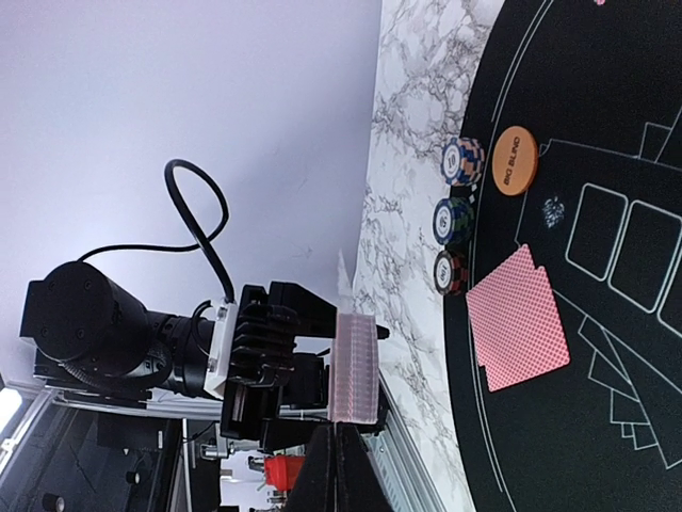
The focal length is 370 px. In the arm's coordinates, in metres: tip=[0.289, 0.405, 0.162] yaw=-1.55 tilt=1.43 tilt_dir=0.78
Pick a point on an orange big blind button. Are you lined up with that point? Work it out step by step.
Orange big blind button: at (515, 157)
Going straight down, the gripper lands at: (643, 381)
Offset right in the image ≈ -0.058 m
Offset up in the image ≈ 0.154 m
Image right, in the arm's axes = (cos(yaw), sin(yaw)) = (cos(-1.55), sin(-1.55)) = (0.021, -1.000)
Image up, in the arm's axes = (-sin(yaw), cos(yaw)) = (1.000, 0.021)
Move = offset right × image right + offset up × image up = -0.058 × (0.021, -1.000) + 0.154 × (1.000, 0.021) = (0.153, 0.061) m
Target = tip + move = (0.289, 0.405) + (0.153, 0.061) = (0.442, 0.466) m
Length of the move = √(0.153² + 0.061²) = 0.165 m
Lined up (within 0.02 m)? 0.165 ≥ 0.02, so no
